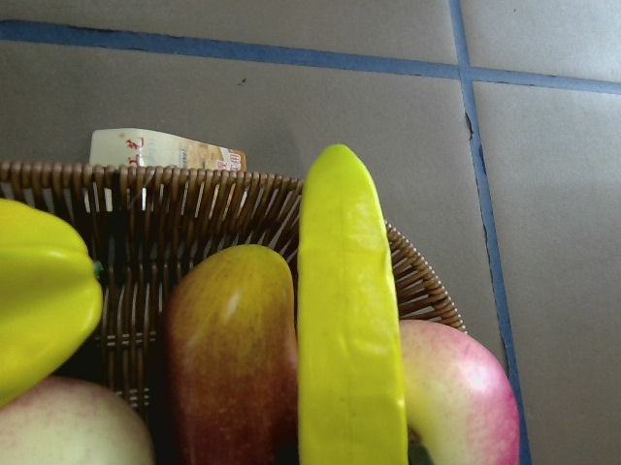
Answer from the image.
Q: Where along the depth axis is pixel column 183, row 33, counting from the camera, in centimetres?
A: 23.1 centimetres
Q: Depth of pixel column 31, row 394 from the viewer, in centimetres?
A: 13.2 centimetres
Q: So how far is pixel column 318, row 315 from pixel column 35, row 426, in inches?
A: 3.3 inches
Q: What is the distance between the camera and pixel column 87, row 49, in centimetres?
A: 21.1 centimetres
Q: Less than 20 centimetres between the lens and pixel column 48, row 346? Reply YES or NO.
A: YES
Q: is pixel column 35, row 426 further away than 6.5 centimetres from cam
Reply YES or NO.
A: YES
